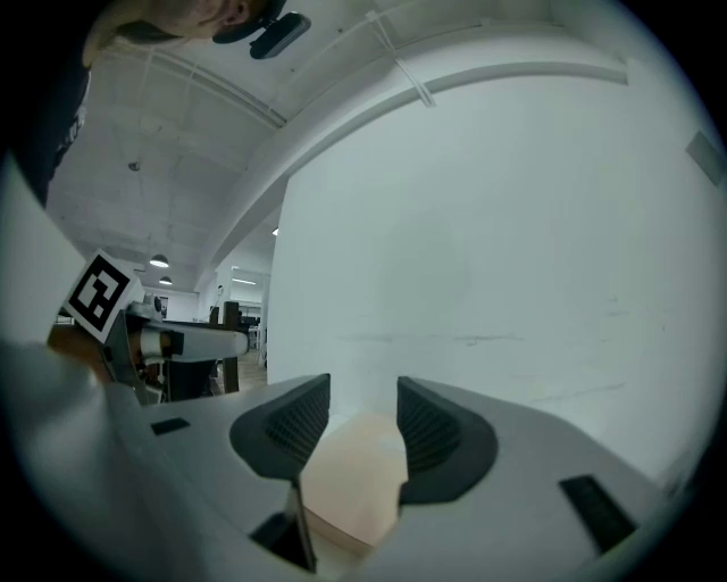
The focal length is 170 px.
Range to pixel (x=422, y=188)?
50.0 centimetres
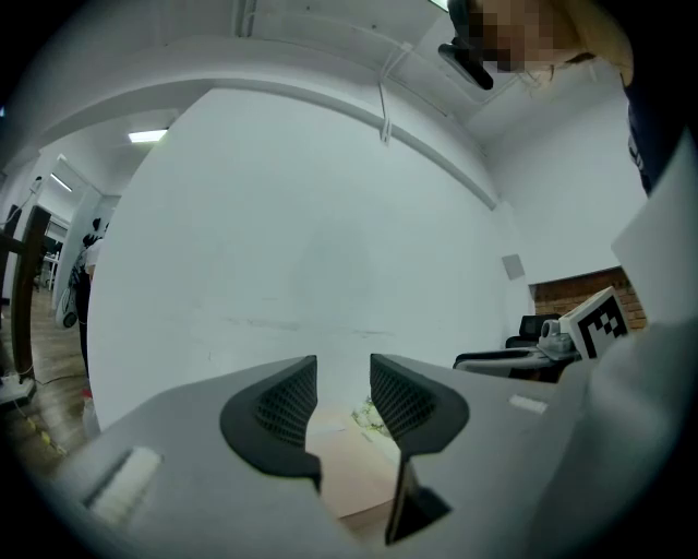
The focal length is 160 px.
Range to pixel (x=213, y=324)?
36.6 centimetres
